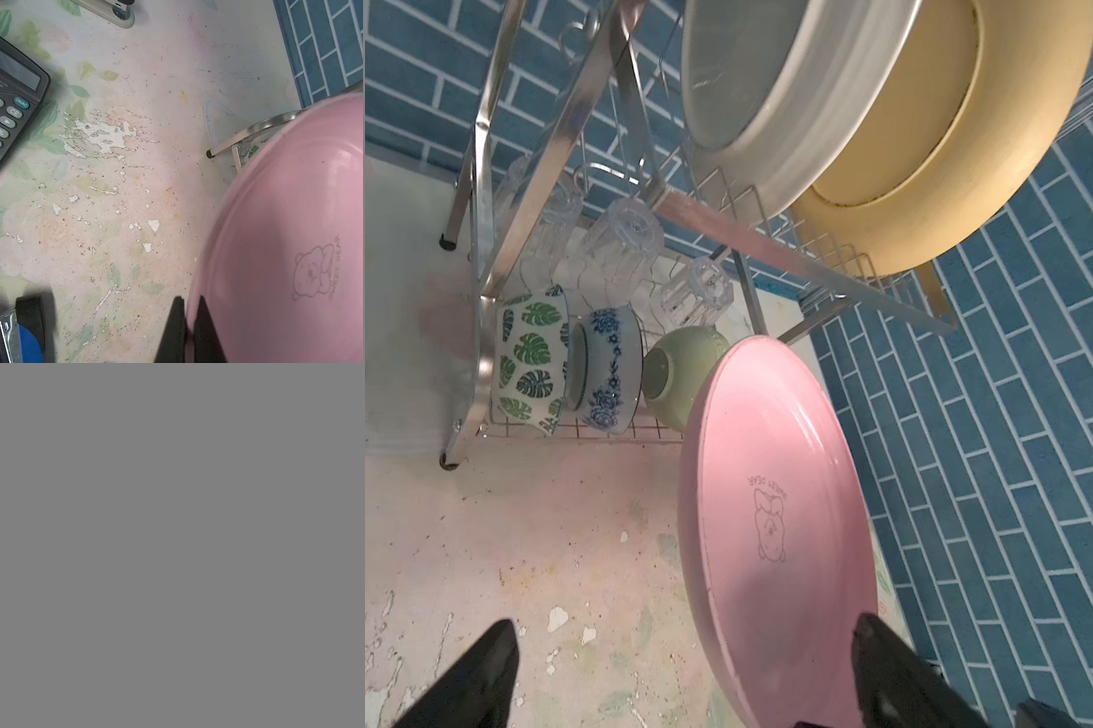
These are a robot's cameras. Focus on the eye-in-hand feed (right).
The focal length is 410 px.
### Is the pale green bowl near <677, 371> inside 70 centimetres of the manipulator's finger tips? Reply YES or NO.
YES

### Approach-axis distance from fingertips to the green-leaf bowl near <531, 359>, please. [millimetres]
226

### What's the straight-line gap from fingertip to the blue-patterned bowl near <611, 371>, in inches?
11

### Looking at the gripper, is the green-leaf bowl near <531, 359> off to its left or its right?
left

